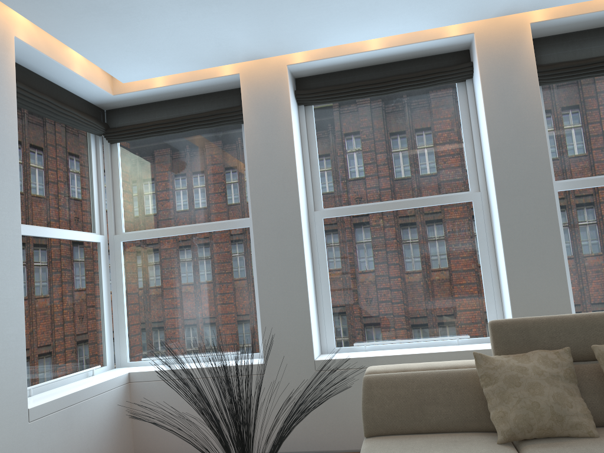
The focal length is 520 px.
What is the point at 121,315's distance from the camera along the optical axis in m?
4.64

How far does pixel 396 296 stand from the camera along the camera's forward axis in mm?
4196

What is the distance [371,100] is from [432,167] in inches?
30.1

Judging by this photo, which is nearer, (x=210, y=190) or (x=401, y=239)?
(x=401, y=239)

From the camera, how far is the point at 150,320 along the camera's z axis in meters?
4.59

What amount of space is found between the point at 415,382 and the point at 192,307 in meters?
2.22

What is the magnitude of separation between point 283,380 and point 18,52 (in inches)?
118

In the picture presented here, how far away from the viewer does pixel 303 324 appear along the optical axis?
399 cm

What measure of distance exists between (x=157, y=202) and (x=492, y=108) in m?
2.91

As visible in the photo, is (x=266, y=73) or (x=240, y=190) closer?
(x=266, y=73)

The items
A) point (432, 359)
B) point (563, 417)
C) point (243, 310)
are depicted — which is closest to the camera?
point (563, 417)

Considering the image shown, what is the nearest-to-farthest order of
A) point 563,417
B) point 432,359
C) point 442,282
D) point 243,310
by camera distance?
point 563,417, point 432,359, point 442,282, point 243,310

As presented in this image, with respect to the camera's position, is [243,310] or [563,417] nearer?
[563,417]

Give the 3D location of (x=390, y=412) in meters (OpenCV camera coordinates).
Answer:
(0.49, 1.04, 2.92)

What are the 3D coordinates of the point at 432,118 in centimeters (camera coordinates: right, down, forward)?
(107, -88, 430)

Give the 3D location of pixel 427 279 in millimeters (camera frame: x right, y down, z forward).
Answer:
(1002, 420, 4162)

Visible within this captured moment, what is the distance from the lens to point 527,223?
3.73 meters

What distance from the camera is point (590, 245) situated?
395cm

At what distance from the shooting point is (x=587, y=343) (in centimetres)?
290

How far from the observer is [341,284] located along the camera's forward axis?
169 inches

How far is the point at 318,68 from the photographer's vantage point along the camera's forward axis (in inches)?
169

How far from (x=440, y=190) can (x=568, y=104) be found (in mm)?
1186

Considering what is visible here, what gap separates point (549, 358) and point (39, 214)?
3577mm
